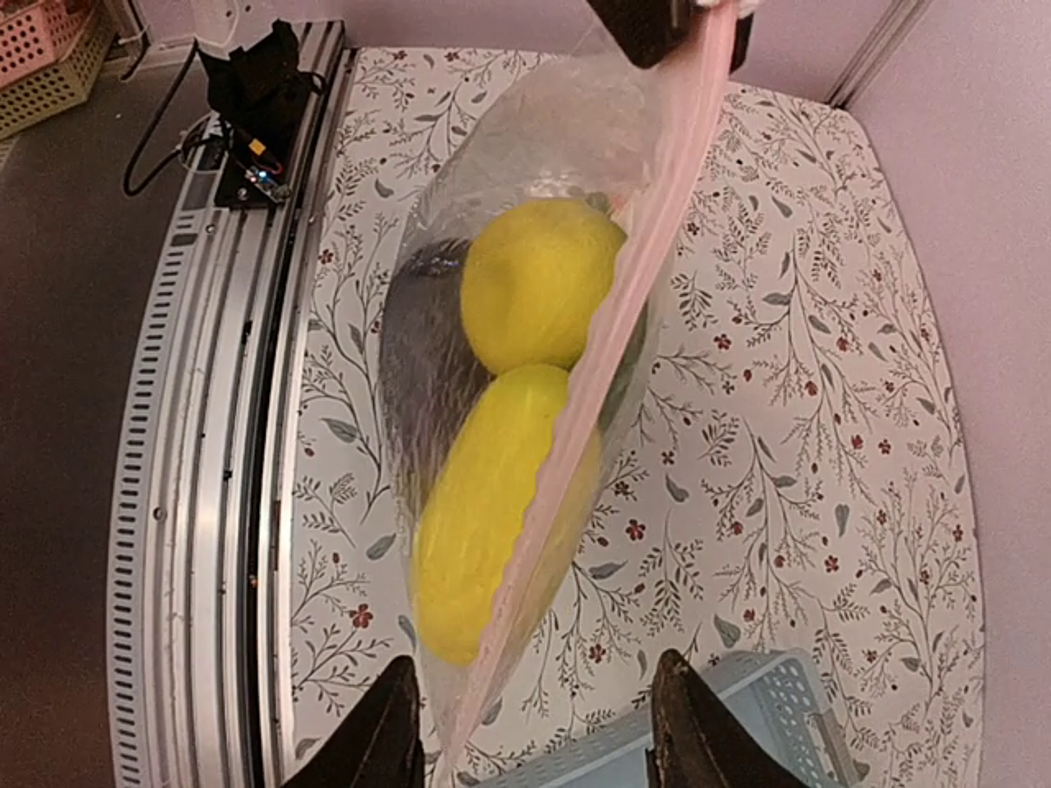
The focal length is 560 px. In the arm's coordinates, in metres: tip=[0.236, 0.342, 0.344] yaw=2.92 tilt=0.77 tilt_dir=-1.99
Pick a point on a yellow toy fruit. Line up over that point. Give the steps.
Yellow toy fruit: at (537, 270)
Where the gripper would land: (455, 599)
Error right in the picture: about 0.014 m
Error up in the picture: about 0.115 m
Picture right, in the arm's axes = (cos(yaw), sin(yaw)) = (cos(2.92), sin(2.92)) = (-0.976, 0.220)
Picture up, in the arm's axes = (-sin(yaw), cos(yaw)) = (-0.220, -0.976)
Move = error right * picture right + error up * picture up = 0.014 * (-0.976, 0.220) + 0.115 * (-0.220, -0.976) = (-0.039, -0.109) m
Goal = tip + move = (0.236, 0.342) + (-0.039, -0.109) = (0.197, 0.233) m
Distance to move = sqrt((-0.039)^2 + (-0.109)^2) = 0.116 m
Already lined up (within 0.02 m)? 0.116 >= 0.02, so no
